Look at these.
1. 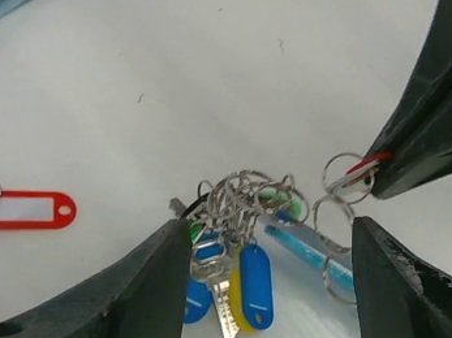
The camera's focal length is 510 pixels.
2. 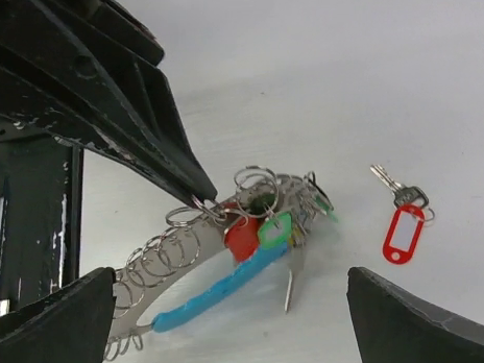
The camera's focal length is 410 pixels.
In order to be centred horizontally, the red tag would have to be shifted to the left.
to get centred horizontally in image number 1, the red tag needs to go right.
